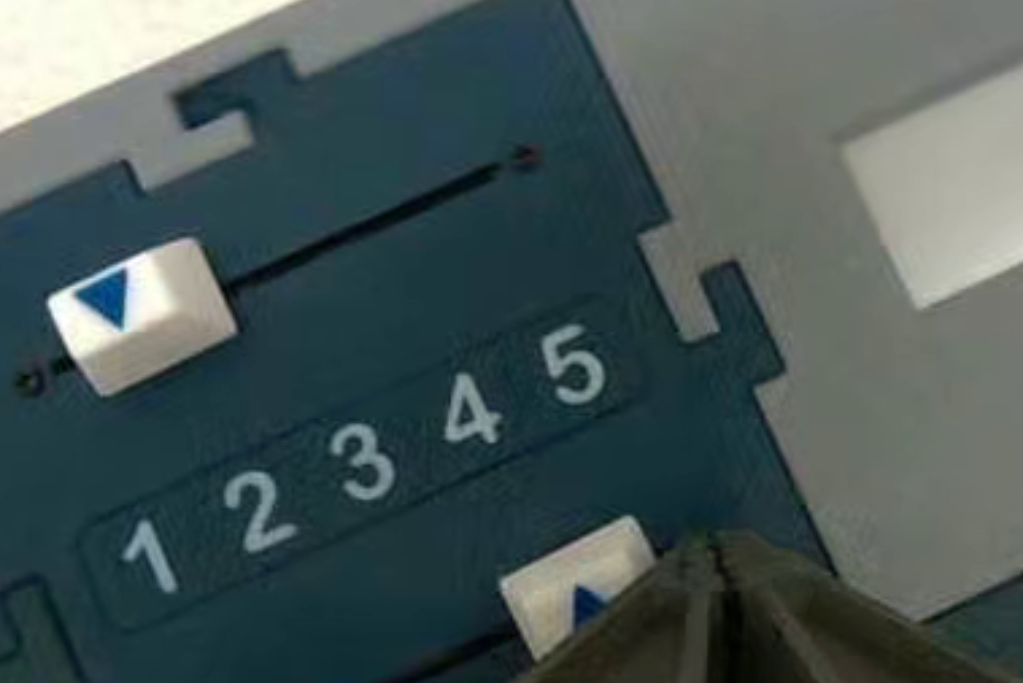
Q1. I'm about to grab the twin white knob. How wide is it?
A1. 19 mm

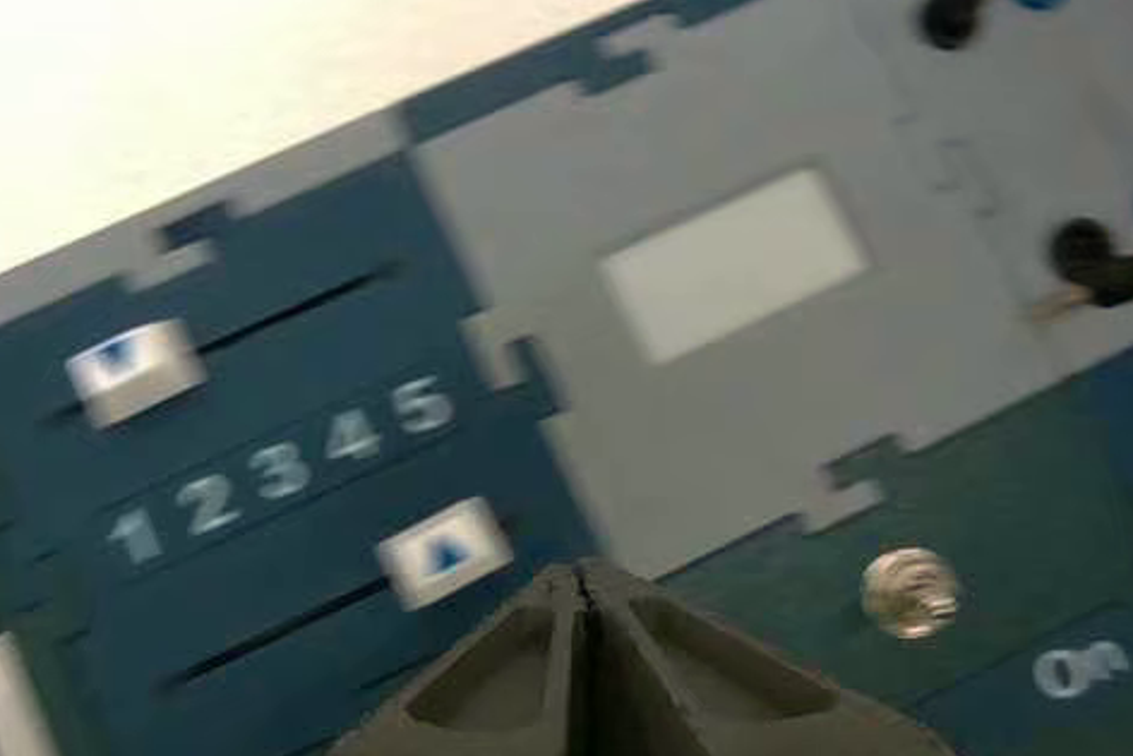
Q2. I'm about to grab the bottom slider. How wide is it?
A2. 14 mm

